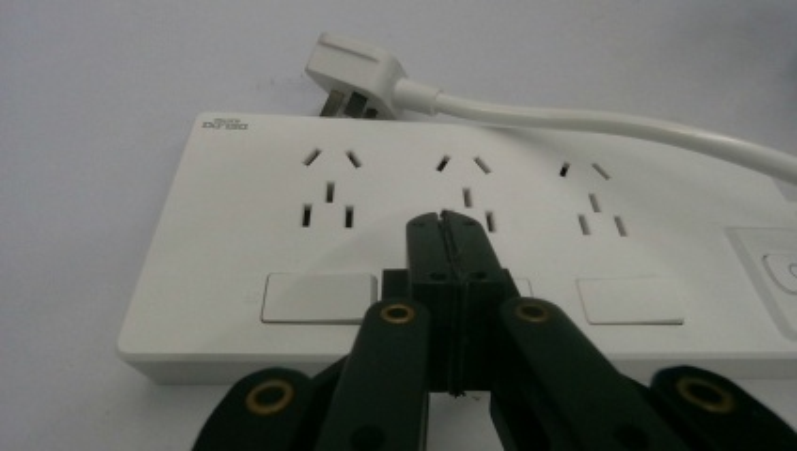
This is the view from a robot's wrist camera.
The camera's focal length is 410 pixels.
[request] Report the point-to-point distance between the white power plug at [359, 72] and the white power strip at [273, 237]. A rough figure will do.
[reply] About 3 in.
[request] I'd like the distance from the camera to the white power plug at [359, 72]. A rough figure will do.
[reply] About 6 in.
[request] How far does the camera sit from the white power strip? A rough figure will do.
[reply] About 5 in.
